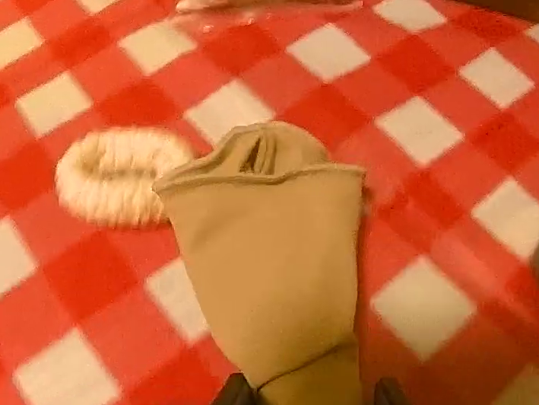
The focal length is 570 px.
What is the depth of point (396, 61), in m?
0.239
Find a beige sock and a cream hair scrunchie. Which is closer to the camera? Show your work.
Beige sock: at (274, 255), depth ≈ 15.9 cm
Cream hair scrunchie: at (113, 179), depth ≈ 18.6 cm
Comparison: 15.9 < 18.6
Closer to the camera: beige sock
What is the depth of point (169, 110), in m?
0.217
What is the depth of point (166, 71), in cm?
22.7
